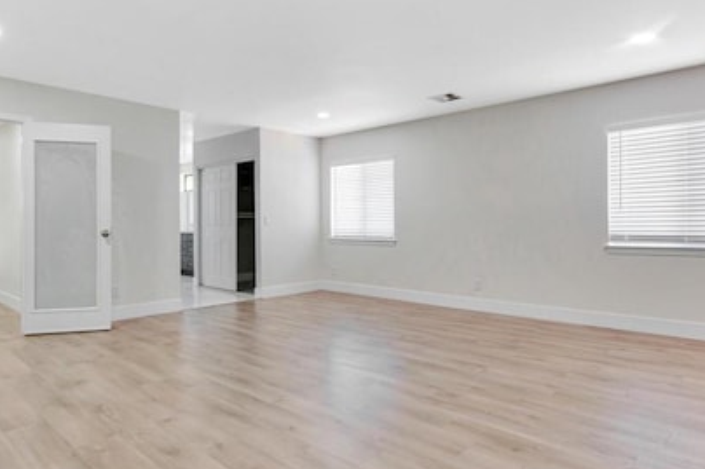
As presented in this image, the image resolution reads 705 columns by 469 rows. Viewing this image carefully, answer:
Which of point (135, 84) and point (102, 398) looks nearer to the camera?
point (102, 398)

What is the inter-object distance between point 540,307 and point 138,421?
4.43 metres

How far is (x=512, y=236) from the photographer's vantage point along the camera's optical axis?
575 centimetres

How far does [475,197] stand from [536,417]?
12.1 ft

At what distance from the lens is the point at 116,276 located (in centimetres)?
512

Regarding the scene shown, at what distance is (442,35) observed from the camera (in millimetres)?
3704

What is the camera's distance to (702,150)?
4652mm

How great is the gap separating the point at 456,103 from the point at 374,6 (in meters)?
2.81

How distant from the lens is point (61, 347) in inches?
153

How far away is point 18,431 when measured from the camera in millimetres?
2250

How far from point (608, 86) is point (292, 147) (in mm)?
4099

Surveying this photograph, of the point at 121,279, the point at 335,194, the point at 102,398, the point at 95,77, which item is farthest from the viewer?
the point at 335,194

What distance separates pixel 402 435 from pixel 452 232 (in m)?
4.11

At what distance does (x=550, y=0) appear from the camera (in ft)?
10.5

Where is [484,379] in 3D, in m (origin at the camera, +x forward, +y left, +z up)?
(3.33, -0.86, -0.97)

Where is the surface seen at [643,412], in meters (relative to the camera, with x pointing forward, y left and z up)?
(2.82, -1.57, -0.98)

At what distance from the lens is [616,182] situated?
16.7ft

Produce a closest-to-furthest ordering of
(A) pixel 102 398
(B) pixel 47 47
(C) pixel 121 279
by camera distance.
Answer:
(A) pixel 102 398 < (B) pixel 47 47 < (C) pixel 121 279

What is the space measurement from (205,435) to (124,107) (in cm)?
422

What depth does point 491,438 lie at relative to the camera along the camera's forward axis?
2.40 m

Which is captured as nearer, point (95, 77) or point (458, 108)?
point (95, 77)

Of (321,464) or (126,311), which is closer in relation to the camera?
(321,464)

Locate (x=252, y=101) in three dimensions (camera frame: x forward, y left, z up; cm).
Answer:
(544, 117, 151)
